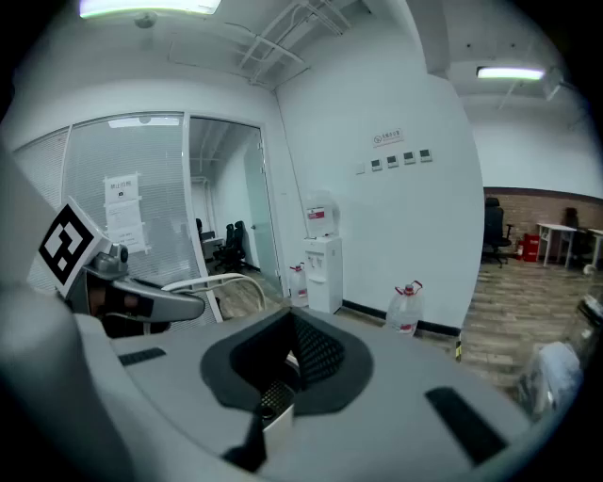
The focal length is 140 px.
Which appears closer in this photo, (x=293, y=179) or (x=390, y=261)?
(x=390, y=261)

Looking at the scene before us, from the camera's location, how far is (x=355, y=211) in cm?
117.6

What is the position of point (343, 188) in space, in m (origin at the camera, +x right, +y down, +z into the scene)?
(0.390, -0.460, 1.205)

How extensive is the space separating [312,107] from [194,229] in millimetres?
1677

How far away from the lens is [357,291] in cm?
131.4

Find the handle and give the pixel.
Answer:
(222,281)

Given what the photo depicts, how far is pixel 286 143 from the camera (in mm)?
1576

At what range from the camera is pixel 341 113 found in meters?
1.01

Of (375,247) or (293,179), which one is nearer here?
(375,247)

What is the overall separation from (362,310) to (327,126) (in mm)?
1844

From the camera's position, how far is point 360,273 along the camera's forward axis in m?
1.26

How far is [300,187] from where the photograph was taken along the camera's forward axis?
1.57 metres

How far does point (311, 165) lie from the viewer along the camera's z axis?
1.39 meters

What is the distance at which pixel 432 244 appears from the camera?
783 mm

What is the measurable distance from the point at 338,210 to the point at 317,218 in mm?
237

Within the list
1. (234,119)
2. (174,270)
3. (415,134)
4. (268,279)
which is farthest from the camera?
(268,279)

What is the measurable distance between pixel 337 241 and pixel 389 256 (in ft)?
1.52

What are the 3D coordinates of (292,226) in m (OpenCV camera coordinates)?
(-0.089, -0.165, 1.720)
